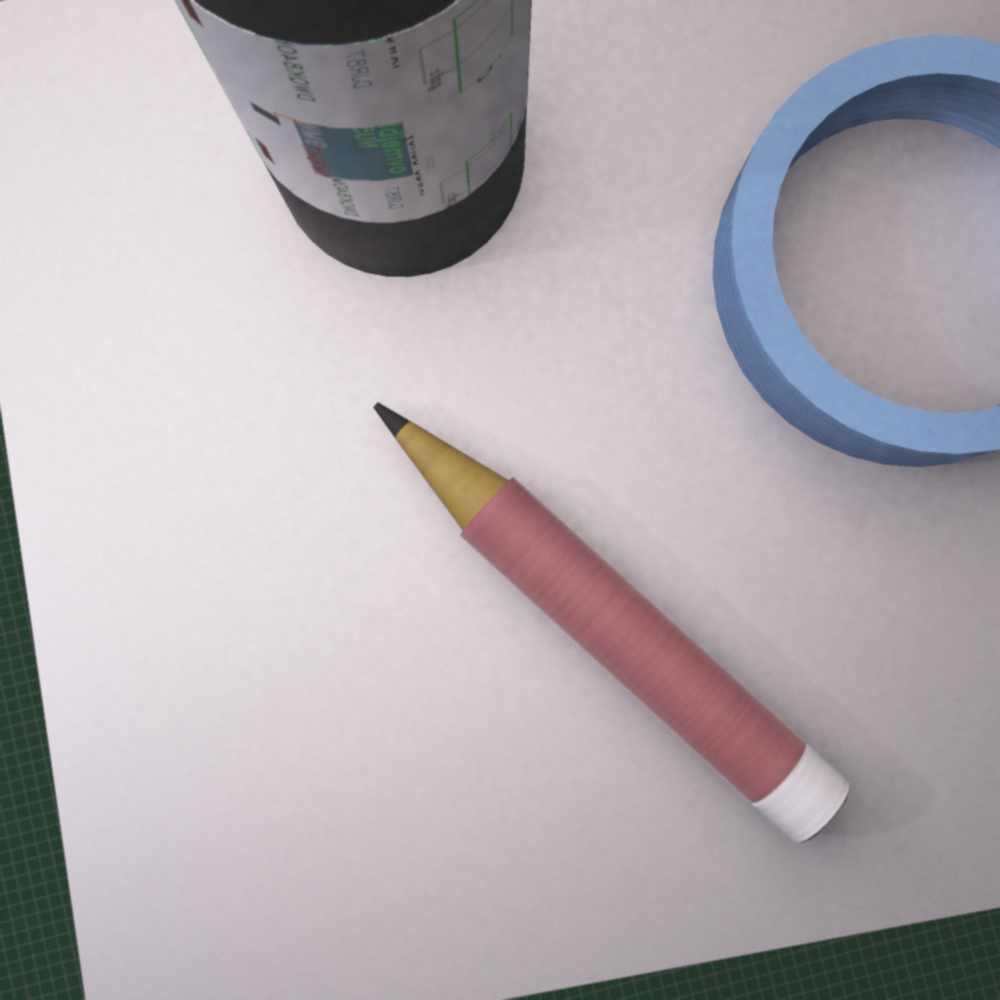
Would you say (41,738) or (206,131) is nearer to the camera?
(206,131)

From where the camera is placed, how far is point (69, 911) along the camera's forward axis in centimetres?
149.7

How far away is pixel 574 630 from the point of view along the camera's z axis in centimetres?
25.5

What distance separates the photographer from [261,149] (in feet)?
0.729

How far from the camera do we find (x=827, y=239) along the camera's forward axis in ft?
0.910

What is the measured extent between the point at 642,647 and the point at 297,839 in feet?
0.298

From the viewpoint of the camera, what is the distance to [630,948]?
0.263 meters

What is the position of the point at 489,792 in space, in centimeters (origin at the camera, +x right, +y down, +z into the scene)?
(-0.2, 6.7, 26.6)

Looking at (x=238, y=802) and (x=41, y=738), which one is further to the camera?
(x=41, y=738)

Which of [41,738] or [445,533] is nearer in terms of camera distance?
[445,533]

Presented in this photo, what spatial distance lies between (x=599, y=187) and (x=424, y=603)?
10.8cm

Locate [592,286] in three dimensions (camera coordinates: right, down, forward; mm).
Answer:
(22, -51, 277)

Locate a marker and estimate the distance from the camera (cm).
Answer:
[630, 637], 25.1 cm

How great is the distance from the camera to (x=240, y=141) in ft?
0.920

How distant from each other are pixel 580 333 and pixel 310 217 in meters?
0.069

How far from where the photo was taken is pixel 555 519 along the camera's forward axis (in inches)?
10.15

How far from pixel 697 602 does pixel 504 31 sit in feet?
0.451

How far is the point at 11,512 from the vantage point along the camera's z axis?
1.545 m
